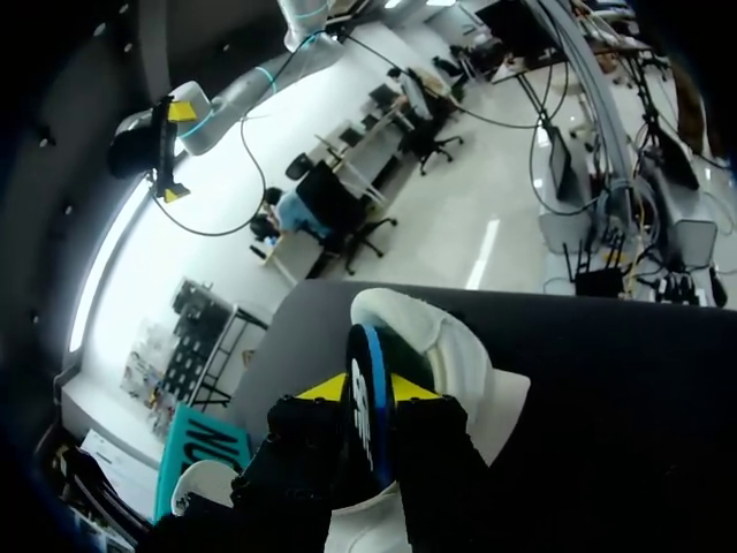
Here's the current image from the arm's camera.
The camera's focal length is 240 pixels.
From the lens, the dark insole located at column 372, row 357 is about 10.7 cm away.
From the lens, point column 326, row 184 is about 188.1 cm away.
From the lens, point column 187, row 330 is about 196.1 cm away.
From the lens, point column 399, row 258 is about 191.9 cm away.
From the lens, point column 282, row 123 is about 267.7 cm away.
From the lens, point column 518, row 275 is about 100.3 cm away.
